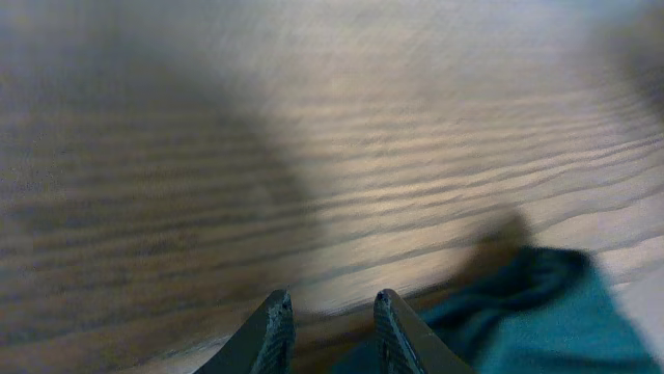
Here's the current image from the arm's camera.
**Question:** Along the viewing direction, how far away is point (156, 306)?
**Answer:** 4.2 in

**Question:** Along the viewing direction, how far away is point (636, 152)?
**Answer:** 9.8 in

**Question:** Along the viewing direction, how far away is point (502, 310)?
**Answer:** 5.5 in

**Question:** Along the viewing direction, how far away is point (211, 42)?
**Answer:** 5.0 in

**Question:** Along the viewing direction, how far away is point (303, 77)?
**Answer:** 5.6 in

